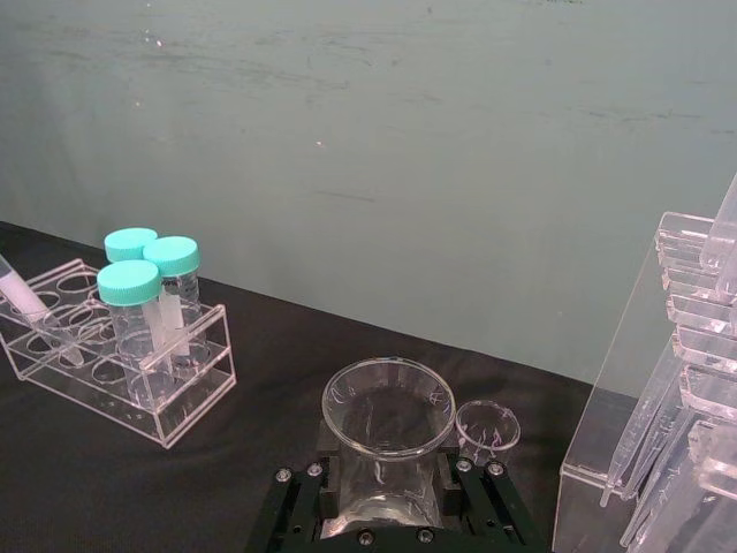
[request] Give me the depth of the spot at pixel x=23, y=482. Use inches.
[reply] approx. 11.1 in
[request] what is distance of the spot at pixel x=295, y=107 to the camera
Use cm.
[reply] approx. 76.3 cm
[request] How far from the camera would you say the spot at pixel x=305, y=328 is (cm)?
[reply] approx. 43.2 cm
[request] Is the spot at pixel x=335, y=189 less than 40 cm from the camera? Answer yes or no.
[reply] no
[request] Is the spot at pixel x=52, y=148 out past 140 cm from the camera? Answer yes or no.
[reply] no
